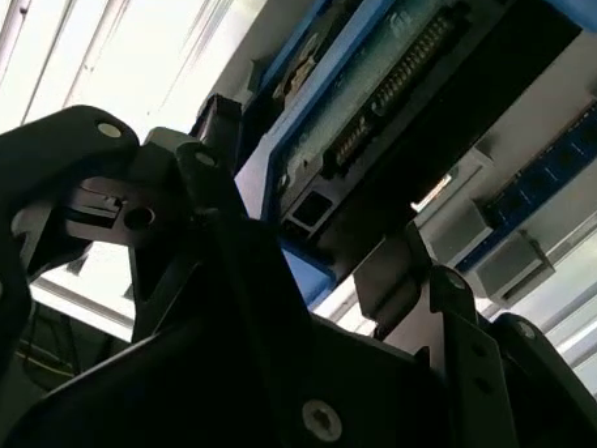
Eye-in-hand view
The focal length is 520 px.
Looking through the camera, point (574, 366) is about 0.371 meters away.
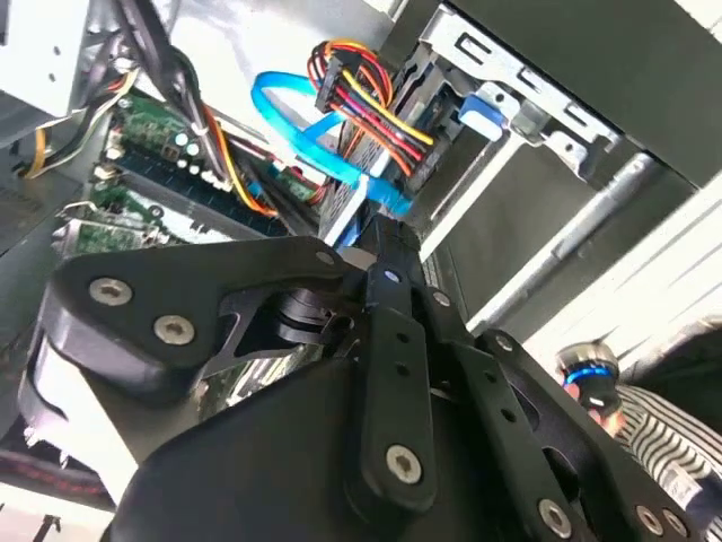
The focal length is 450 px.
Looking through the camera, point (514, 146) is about 0.178 meters away.
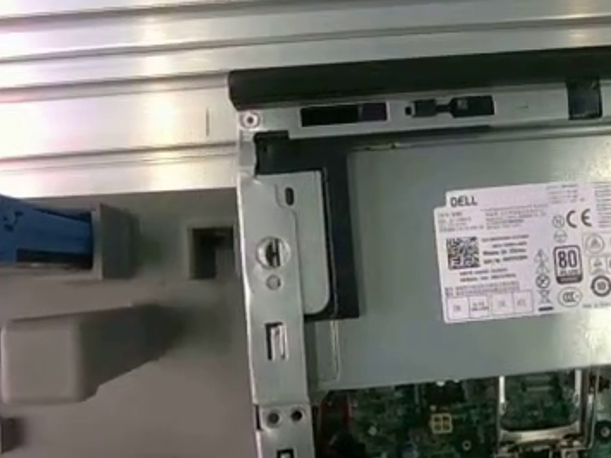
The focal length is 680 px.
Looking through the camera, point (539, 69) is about 0.210 meters away.
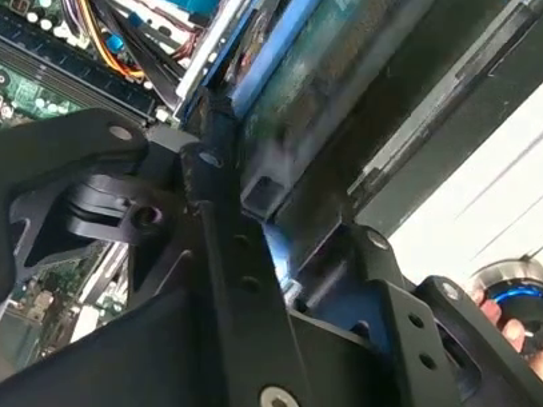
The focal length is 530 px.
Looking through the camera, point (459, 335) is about 0.111 meters away.
